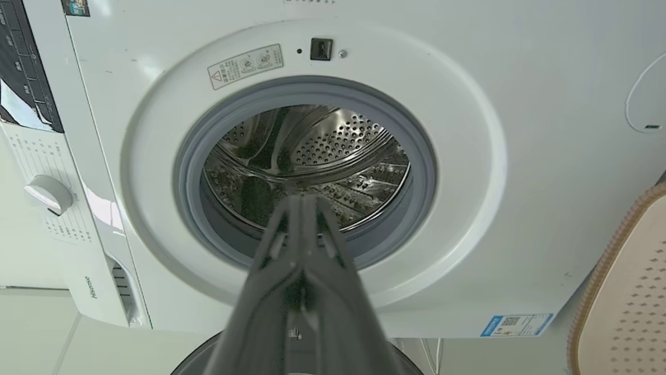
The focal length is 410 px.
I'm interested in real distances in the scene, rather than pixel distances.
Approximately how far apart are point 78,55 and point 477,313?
69.8 centimetres

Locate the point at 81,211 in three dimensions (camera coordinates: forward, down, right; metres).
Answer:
(0.523, 0.033, -0.342)

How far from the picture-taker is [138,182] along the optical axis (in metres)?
0.504

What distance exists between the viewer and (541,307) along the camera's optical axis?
72.9 cm

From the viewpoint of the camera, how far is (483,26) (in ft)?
1.312

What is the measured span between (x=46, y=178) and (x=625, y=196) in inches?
29.97

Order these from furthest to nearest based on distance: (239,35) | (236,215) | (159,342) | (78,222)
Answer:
1. (159,342)
2. (236,215)
3. (78,222)
4. (239,35)

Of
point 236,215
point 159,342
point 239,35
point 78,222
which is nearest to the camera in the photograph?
point 239,35

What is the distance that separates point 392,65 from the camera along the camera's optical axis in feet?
1.426

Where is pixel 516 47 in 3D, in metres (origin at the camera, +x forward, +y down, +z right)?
(0.418, -0.139, 0.180)

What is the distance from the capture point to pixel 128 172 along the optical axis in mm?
491

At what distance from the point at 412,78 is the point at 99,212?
0.434 metres

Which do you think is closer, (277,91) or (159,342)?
(277,91)

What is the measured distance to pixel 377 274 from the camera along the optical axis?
663 millimetres

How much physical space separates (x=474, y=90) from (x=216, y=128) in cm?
28.8

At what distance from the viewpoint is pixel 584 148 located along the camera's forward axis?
0.511 meters

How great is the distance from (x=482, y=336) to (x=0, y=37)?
2.763 ft

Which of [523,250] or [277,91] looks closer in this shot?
[277,91]

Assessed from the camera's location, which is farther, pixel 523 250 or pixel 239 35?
pixel 523 250

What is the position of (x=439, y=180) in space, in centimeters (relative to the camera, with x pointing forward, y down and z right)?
(54.4, -0.9, 13.5)

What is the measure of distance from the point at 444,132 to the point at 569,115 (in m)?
0.136

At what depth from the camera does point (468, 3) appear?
15.14 inches

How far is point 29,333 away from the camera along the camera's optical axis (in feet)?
3.950
